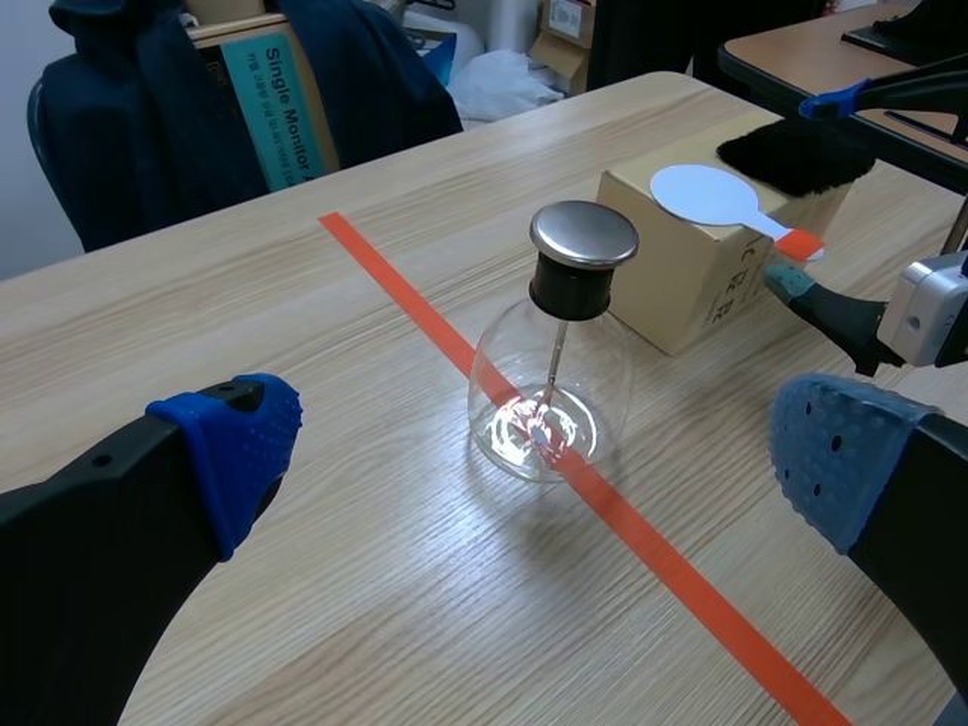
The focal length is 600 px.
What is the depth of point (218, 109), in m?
0.536
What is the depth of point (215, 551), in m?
0.093
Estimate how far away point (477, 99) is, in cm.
212.3
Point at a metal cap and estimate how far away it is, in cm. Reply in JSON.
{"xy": [586, 235], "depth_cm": 26.2}
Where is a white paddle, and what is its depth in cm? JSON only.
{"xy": [704, 195], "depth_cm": 37.8}
